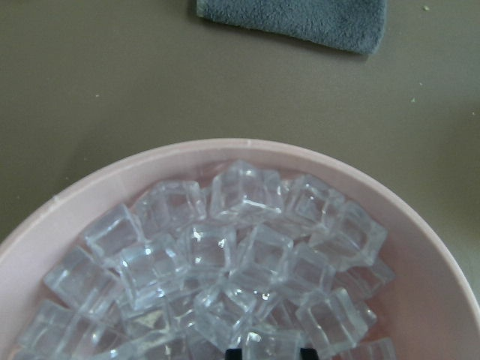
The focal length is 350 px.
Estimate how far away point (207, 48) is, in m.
0.227
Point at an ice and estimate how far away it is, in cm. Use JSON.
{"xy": [84, 285], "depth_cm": 14.6}
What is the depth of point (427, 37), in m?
0.247
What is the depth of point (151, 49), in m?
0.222
